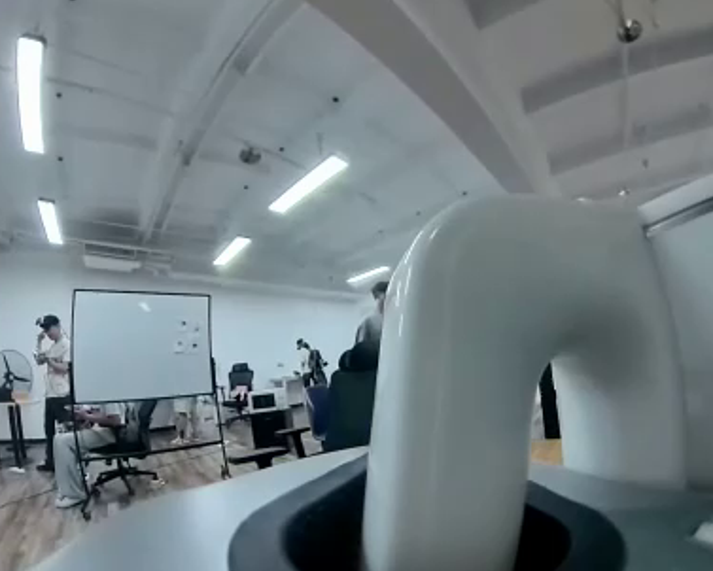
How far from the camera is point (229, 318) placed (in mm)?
5958

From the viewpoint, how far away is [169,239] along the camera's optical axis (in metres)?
5.264

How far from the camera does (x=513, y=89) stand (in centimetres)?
268.1

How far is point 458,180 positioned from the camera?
4.490 meters

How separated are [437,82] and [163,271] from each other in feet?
18.886

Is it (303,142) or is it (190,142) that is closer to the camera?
(190,142)

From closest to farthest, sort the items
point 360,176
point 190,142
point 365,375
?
point 365,375
point 190,142
point 360,176

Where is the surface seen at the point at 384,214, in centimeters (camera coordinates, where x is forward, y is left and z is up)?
(560.2, -53.3, 141.3)

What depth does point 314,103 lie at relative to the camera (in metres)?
2.950

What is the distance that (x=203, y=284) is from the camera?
5769 mm

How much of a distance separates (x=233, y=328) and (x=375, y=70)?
529.4cm

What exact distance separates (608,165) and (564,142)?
109.1 cm

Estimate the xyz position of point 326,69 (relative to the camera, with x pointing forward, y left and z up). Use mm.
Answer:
(2516, 387, 2121)

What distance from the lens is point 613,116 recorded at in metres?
2.608

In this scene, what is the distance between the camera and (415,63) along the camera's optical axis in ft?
3.411

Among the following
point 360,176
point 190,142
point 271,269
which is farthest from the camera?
point 271,269

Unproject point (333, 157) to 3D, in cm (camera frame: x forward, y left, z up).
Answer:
(263.0, 24.2, 119.7)

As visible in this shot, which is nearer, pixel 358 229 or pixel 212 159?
pixel 212 159

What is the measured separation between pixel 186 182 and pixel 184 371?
2878mm

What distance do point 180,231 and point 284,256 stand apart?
2289mm

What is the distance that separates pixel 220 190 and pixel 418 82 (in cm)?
400.8

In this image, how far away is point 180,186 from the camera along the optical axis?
3.805 m

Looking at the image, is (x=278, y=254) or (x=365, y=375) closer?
(x=365, y=375)
